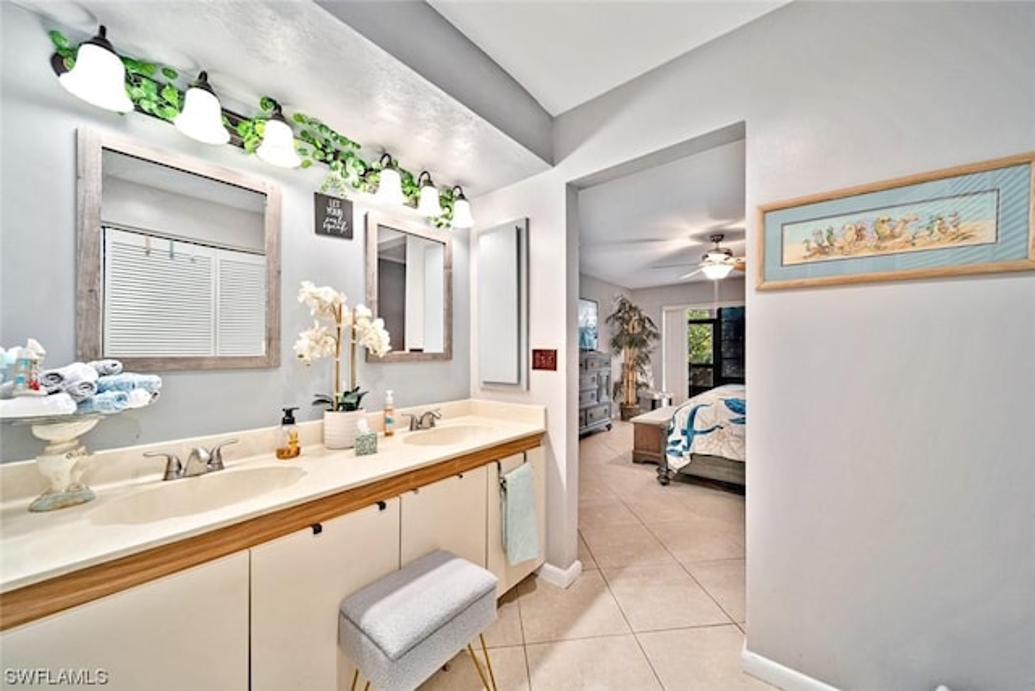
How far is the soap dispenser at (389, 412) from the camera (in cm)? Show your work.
Edge pixels: (389, 389), (389, 436)
Physical size ≈ 24.6 cm
Size in pixels = 436 - 389 = 47 px
Focal length ≈ 350 px
Distance = focal length · physical size / size in pixels = 350 · 24.6 / 47 = 183.2 cm
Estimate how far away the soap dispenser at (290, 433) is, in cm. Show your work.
Edge pixels: (288, 407), (288, 459)
Physical size ≈ 21.6 cm
Size in pixels = 459 - 407 = 52 px
Distance = focal length · physical size / size in pixels = 350 · 21.6 / 52 = 145.4 cm
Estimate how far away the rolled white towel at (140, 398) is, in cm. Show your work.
Edge pixels: (127, 397), (158, 395)
Physical size ≈ 9.3 cm
Size in pixels = √((158 - 127)² + (397 - 395)²) = 31 px
Distance = focal length · physical size / size in pixels = 350 · 9.3 / 31 = 105.0 cm
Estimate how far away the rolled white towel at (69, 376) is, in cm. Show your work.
Edge pixels: (40, 384), (96, 370)
Physical size ≈ 15.9 cm
Size in pixels = √((96 - 40)² + (384 - 370)²) = 58 px
Distance = focal length · physical size / size in pixels = 350 · 15.9 / 58 = 95.9 cm
